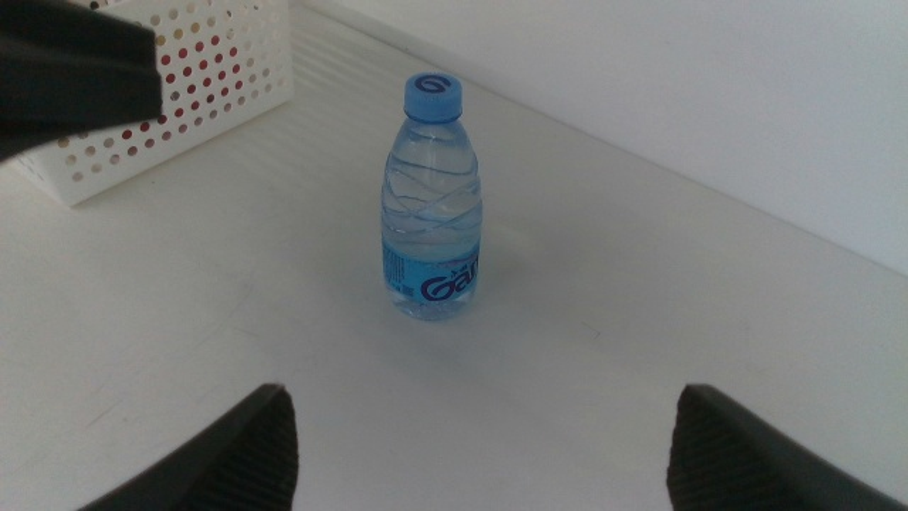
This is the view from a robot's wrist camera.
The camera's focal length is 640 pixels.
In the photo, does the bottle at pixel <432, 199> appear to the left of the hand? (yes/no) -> yes
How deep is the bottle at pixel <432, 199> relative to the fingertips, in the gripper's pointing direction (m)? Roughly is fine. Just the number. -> 0.26
